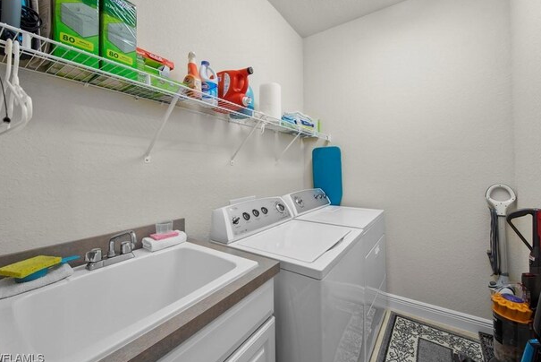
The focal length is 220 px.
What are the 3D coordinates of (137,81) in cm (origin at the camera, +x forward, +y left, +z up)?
(93, 56, 42)

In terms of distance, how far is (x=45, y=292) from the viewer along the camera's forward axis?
0.73 meters

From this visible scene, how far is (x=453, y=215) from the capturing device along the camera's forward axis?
1975mm

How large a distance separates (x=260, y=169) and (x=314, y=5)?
5.65 feet

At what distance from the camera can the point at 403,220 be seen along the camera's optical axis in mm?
2188

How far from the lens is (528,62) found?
1.43 meters

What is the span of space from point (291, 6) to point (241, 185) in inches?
73.7

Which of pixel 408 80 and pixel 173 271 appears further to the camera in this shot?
pixel 408 80

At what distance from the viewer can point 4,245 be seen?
2.58 ft

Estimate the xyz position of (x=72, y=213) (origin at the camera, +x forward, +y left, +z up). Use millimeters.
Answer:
(938, 842, -138)

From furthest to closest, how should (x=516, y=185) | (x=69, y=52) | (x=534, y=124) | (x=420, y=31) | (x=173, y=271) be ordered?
(x=420, y=31)
(x=516, y=185)
(x=534, y=124)
(x=173, y=271)
(x=69, y=52)

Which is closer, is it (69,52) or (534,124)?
(69,52)

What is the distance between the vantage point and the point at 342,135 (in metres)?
2.48

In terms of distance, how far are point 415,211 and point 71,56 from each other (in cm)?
260

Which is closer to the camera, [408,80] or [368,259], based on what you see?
[368,259]

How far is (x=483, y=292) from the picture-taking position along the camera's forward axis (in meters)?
1.90

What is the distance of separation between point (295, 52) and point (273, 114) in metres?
1.37

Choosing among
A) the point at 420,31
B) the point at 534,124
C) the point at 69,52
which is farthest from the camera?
the point at 420,31

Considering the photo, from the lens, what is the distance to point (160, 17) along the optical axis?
1.25 m

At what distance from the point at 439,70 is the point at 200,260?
2491 mm

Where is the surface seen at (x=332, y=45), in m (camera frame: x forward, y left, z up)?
(2.52, -0.70, 1.55)

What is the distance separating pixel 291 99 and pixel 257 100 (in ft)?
2.26

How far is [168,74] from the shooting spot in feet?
3.85
